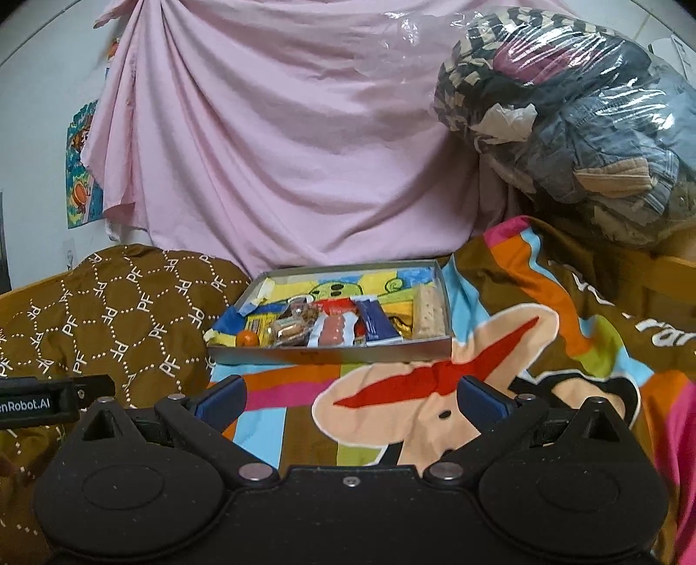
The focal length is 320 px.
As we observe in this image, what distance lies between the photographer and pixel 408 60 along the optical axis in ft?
1.681

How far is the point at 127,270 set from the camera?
0.491 metres

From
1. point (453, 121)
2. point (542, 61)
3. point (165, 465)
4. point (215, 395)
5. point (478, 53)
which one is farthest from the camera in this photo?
point (453, 121)

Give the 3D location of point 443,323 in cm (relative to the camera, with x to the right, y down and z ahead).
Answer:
(12.4, 3.2, 43.1)

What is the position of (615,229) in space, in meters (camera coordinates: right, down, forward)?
(0.400, -0.107, 0.365)

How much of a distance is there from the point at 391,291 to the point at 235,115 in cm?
50.8

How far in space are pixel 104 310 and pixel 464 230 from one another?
70.8 centimetres

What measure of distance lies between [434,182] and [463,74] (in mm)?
286

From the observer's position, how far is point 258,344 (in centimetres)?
47.5

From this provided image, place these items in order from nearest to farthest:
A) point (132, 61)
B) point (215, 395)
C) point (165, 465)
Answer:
point (165, 465), point (215, 395), point (132, 61)

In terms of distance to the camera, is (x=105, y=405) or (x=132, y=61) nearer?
(x=105, y=405)

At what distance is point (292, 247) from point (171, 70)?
1.824 feet

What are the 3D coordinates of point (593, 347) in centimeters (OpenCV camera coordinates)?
(28.7, 5.7, 30.6)

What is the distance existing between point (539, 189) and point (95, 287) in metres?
0.806

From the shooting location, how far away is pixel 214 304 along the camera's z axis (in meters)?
0.517

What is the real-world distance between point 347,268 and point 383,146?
283 mm

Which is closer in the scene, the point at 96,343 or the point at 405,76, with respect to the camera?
the point at 96,343

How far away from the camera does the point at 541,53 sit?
316mm

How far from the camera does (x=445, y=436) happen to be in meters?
0.298

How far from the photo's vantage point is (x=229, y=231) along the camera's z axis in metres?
0.628

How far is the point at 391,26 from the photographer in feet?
1.529

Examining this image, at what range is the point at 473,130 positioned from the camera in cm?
47.4
